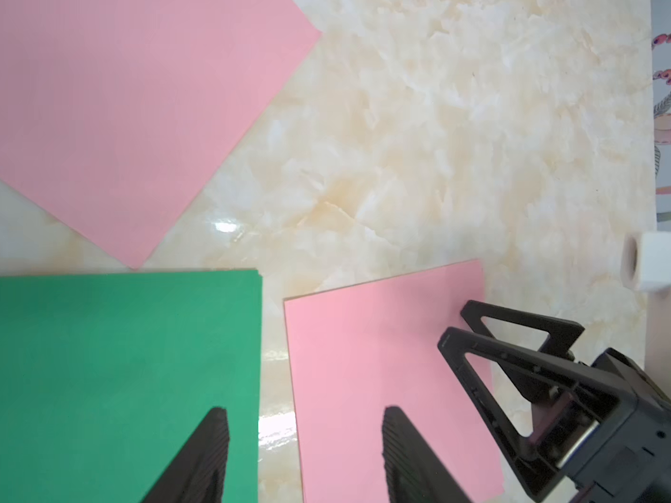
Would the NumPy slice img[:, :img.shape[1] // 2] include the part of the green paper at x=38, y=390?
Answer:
yes
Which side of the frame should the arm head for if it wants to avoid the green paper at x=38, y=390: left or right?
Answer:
right
